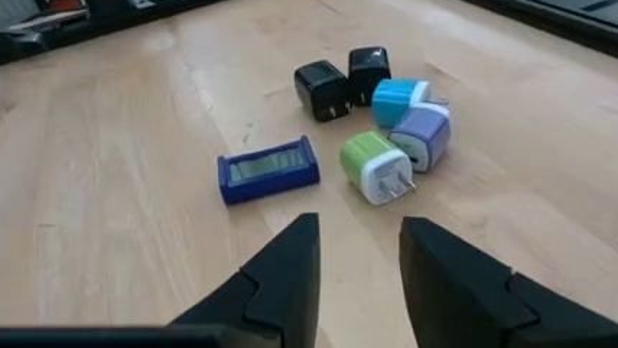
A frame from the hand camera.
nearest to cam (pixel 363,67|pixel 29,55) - Pixel 363,67.
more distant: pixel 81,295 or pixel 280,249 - Pixel 81,295.
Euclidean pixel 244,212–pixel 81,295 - 3.9 in.
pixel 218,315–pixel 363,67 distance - 12.1 in.
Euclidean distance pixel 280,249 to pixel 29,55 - 24.9 in.
